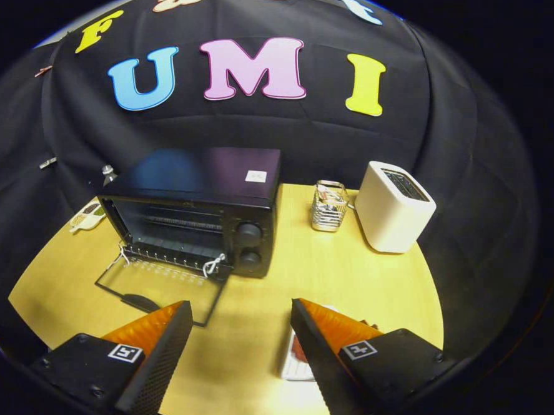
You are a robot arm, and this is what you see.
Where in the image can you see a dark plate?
I don't see a dark plate.

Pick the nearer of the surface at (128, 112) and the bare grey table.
I can't spot any bare grey table.

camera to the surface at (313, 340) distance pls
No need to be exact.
Looks like 0.09 m.

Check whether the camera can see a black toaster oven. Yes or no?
Yes.

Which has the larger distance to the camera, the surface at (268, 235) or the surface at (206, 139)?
The surface at (206, 139), it's more distant.

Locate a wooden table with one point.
(333, 269)

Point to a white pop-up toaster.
(394, 206)

